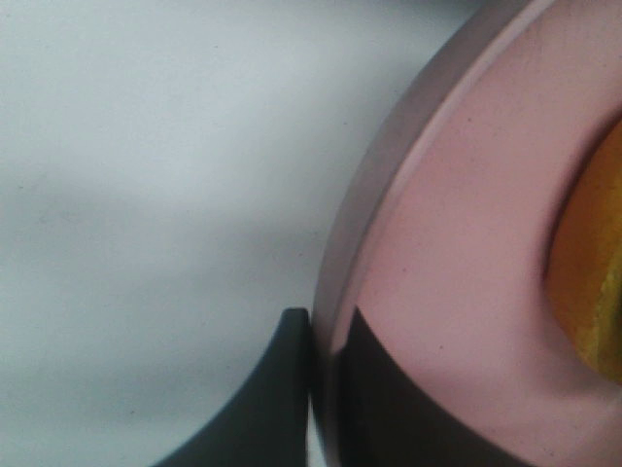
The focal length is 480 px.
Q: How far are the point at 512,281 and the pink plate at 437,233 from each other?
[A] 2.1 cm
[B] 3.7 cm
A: [B]
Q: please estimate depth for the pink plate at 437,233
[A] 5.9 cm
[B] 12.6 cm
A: [B]
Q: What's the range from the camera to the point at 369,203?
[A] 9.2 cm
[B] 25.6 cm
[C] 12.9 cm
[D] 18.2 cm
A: [A]
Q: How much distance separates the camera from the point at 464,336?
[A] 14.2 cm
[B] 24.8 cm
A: [A]
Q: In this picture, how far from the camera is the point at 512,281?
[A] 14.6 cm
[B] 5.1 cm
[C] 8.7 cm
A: [A]
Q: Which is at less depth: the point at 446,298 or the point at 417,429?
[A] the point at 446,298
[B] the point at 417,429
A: [B]
